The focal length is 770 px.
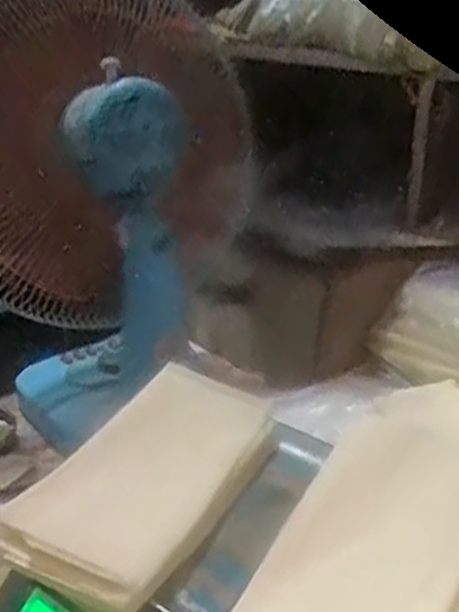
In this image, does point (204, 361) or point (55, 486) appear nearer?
point (55, 486)

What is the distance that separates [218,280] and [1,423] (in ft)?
1.195

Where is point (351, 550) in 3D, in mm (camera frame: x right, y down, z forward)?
(75, 150, 470)

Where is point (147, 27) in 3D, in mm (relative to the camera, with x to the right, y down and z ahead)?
(-97, -327, 935)

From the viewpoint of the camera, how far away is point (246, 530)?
22.95 inches

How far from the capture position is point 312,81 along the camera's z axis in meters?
1.136

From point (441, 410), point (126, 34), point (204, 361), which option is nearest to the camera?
point (441, 410)

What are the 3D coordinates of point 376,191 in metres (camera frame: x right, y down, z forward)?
(0.225, -0.174, 1.230)

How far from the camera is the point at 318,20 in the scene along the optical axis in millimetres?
1195

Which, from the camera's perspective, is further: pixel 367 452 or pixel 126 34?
pixel 126 34

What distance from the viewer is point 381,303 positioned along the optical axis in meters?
0.973

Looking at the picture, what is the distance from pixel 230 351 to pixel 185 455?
0.527m

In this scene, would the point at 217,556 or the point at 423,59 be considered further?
the point at 423,59

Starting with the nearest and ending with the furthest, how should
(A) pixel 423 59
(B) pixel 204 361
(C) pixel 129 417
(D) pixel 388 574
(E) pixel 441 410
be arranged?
(D) pixel 388 574, (C) pixel 129 417, (E) pixel 441 410, (B) pixel 204 361, (A) pixel 423 59

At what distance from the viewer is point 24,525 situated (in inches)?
19.48

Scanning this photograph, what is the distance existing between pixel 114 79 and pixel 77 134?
97 mm

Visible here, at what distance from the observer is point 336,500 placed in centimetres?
50.4

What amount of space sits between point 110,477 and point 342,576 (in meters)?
0.199

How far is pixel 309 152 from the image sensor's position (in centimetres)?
118.2

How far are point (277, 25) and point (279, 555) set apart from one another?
39.38 inches

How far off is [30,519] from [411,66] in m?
0.909

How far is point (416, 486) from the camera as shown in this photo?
507mm

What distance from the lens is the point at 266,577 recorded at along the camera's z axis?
1.490ft
